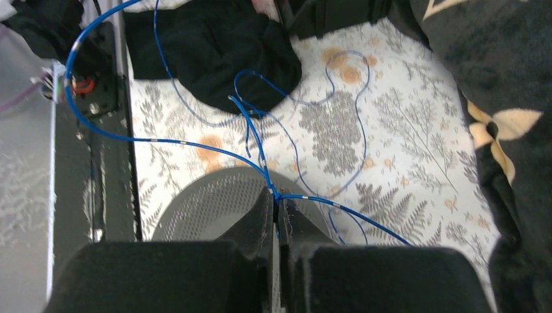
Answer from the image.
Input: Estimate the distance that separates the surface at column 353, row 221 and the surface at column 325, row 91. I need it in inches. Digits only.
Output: 7.6
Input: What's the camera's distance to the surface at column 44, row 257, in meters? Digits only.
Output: 0.385
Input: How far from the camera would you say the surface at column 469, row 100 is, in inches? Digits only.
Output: 13.6
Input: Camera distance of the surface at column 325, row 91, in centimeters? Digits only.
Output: 42.3
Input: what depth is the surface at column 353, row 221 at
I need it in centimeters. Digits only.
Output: 35.7
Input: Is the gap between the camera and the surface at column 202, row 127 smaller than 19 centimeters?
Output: No.
